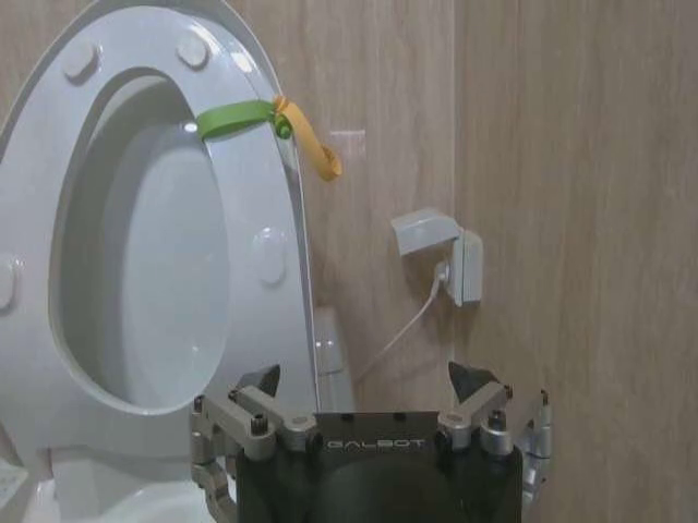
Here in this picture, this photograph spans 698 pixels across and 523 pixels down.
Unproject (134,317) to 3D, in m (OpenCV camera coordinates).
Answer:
(-0.287, 0.051, 0.462)

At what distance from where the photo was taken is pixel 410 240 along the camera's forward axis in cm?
63.2

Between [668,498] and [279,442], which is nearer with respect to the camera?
[279,442]

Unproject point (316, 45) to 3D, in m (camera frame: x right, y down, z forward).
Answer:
(-0.069, -0.330, 0.698)

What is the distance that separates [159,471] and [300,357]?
0.771 ft

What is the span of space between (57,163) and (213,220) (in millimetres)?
169

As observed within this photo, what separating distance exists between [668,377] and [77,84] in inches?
24.89

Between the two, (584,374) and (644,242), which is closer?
(644,242)

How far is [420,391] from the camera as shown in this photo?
2.605 ft

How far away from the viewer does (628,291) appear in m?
0.333

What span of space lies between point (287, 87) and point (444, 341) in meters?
0.523

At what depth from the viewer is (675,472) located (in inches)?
11.75

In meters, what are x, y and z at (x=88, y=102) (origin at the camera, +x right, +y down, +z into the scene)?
(-0.297, -0.138, 0.394)

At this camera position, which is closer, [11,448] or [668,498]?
[668,498]

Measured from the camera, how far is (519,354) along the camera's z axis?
21.25 inches

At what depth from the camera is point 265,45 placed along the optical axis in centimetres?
69.0

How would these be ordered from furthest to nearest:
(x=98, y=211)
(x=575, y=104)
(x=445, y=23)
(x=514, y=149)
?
(x=445, y=23), (x=514, y=149), (x=98, y=211), (x=575, y=104)

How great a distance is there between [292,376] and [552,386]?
13.36 inches

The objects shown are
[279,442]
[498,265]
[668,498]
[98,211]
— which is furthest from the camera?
[498,265]

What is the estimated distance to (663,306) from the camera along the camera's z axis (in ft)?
0.979

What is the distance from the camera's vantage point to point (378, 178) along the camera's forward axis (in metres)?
0.744

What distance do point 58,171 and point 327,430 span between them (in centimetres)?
42.5

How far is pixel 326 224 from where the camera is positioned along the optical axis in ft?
2.468
